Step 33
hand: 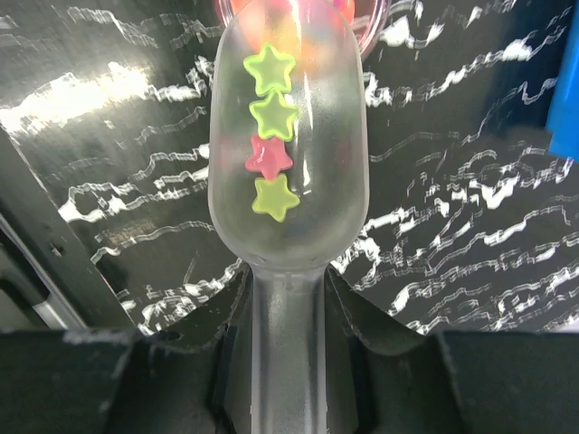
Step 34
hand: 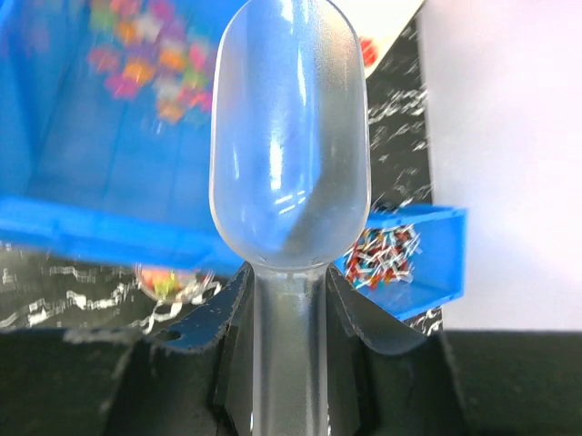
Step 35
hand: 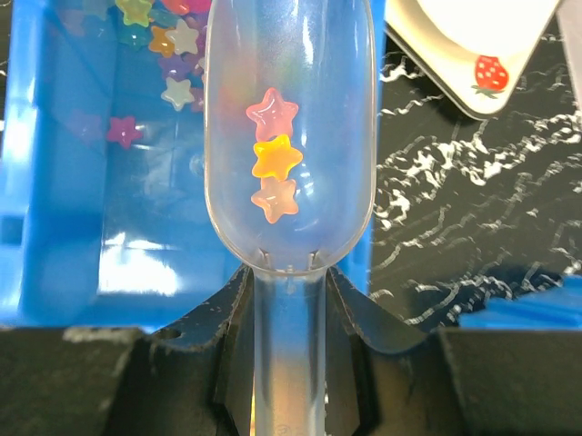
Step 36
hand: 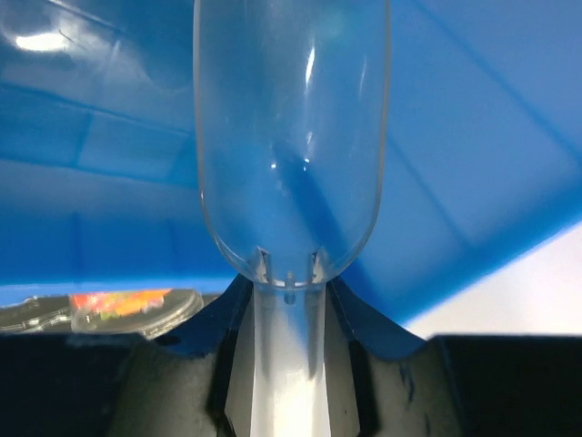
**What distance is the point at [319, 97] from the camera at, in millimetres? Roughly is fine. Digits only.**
129

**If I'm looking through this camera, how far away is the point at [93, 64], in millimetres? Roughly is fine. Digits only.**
156

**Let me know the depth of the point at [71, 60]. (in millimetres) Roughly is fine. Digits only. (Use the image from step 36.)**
151

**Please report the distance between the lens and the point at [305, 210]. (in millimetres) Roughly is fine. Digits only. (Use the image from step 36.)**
126

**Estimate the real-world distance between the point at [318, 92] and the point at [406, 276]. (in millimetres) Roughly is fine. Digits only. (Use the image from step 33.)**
272

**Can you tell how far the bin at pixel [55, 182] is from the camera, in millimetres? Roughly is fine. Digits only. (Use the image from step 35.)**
159

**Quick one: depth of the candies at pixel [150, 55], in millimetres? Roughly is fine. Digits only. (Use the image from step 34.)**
281

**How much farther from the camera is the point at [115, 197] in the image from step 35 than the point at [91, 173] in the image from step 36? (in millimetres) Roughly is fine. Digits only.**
54

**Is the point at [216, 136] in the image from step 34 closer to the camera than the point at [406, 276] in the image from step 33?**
yes

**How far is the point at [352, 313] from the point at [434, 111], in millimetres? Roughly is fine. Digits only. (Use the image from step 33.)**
240

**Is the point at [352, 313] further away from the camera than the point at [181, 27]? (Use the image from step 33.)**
no

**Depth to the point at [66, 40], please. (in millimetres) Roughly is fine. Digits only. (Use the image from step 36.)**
145

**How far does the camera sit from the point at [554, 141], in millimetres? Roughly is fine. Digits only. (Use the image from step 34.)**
521

